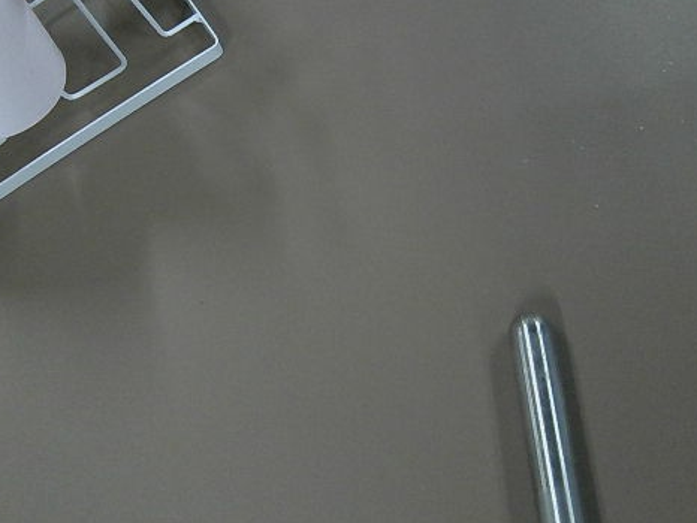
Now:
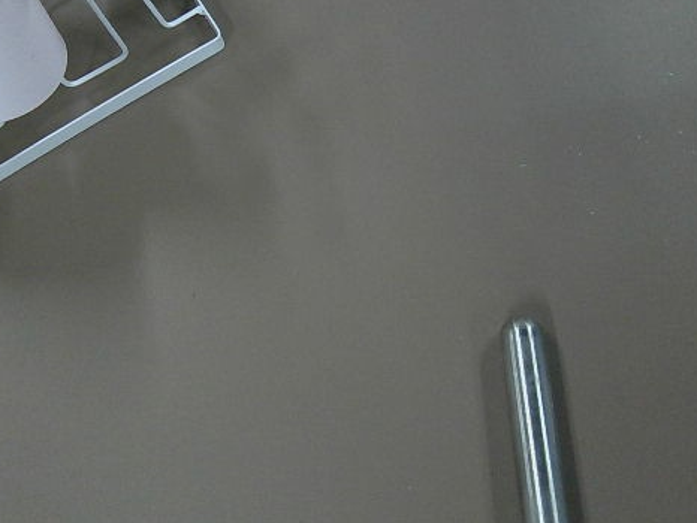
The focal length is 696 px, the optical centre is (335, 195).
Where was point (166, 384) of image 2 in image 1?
[177, 393]
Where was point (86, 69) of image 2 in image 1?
[85, 81]
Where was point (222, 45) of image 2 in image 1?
[220, 52]
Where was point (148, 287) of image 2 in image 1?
[156, 297]
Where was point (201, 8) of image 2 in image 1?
[198, 15]
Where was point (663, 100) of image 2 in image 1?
[664, 90]
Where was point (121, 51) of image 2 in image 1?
[120, 62]
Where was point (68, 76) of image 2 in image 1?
[68, 89]
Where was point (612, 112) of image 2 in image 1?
[613, 104]
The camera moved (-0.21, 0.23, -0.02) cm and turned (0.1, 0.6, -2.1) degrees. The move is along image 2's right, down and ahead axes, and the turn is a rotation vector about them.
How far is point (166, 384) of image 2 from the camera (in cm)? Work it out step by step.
In image 1: (177, 393)
Lens distortion: small
With the camera's turn undone = (177, 393) rotated by (-0.1, -0.6, 2.1) degrees = (162, 389)
Parallax in y = 389 - 384 = 5 px, too small to triangulate
Depth by eye ~ 39.3 cm
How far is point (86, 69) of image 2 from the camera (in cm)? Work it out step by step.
In image 1: (85, 81)
Lens distortion: small
With the camera's turn undone = (85, 81) rotated by (-0.1, -0.6, 2.1) degrees = (81, 73)
Parallax in x = 81 - 86 = -5 px, too small to triangulate
Depth by eye ~ 45.1 cm
